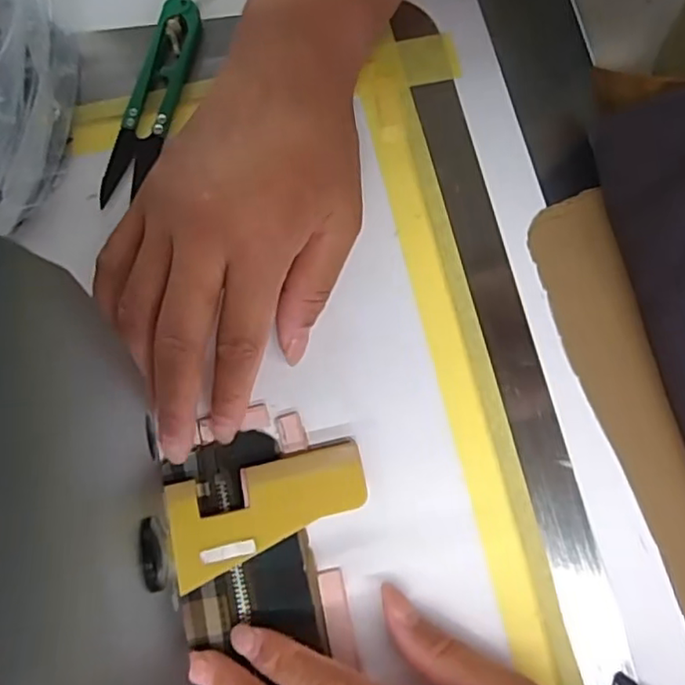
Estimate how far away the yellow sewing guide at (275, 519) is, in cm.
24.4
